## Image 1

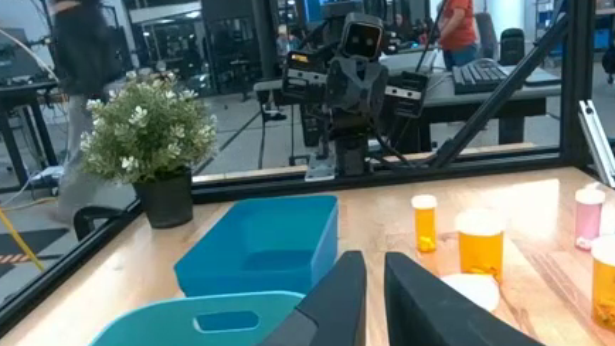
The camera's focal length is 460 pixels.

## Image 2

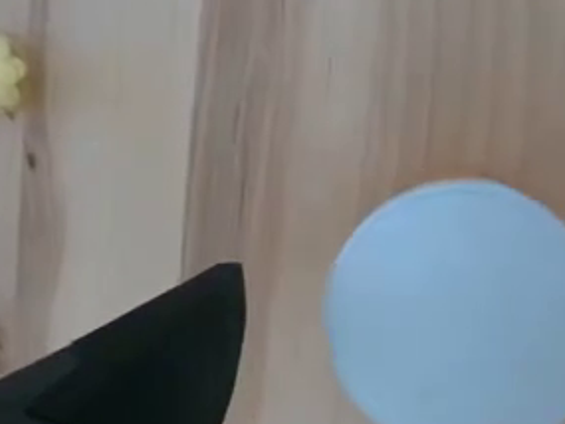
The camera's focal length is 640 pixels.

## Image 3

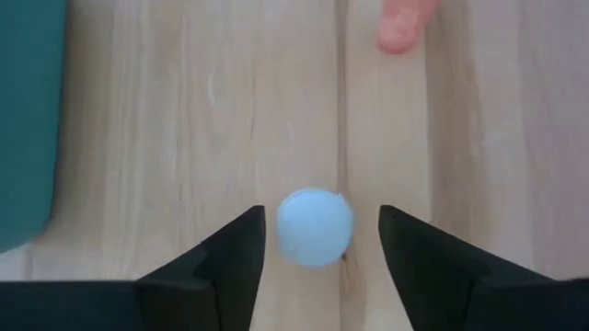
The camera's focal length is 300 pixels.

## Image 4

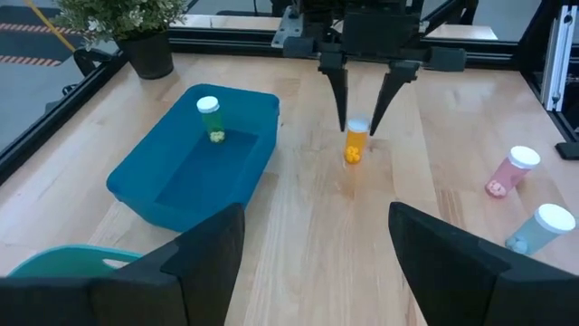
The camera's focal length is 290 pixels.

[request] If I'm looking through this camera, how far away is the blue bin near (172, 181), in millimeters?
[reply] 362
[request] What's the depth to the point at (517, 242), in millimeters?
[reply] 280
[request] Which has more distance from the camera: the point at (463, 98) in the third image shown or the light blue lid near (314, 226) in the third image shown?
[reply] point at (463, 98) in the third image shown
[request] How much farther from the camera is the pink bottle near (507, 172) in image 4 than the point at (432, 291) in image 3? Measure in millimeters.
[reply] 236
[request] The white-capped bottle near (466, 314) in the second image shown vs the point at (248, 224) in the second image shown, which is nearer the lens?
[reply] white-capped bottle near (466, 314) in the second image shown
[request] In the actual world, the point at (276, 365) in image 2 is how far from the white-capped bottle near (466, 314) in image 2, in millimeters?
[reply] 90
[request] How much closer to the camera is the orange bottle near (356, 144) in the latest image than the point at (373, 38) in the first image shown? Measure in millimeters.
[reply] 233
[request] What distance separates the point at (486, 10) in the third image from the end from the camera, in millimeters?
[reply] 149
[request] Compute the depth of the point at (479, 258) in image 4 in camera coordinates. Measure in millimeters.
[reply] 64
